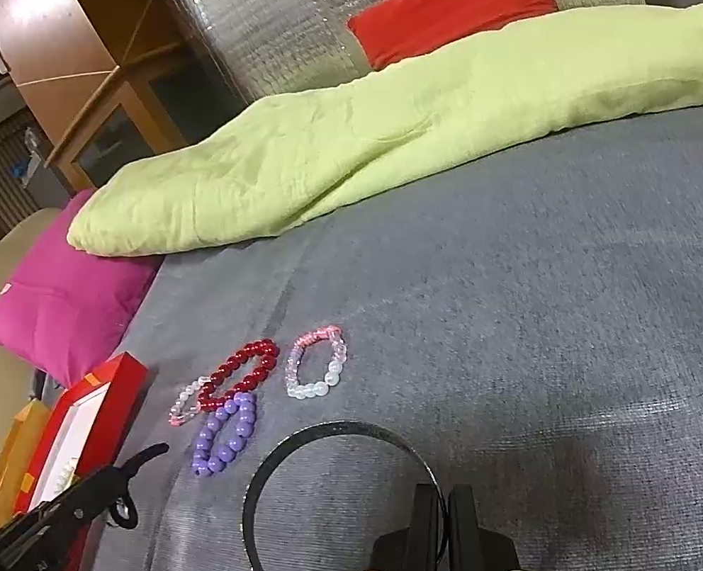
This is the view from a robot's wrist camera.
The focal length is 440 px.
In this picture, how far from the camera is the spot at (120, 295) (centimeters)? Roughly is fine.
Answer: Estimated at 61 centimeters.
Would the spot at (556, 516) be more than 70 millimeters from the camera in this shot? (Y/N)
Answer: Y
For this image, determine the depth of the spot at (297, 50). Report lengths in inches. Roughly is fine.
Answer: The camera is 38 inches from the spot at (297, 50).
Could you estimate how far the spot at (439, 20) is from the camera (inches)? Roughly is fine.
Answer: Looks like 30 inches.
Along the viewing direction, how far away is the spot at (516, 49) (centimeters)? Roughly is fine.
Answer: I'd estimate 39 centimeters.
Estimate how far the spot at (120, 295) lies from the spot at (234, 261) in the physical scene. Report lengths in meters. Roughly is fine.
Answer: About 0.24 meters, straight-line.
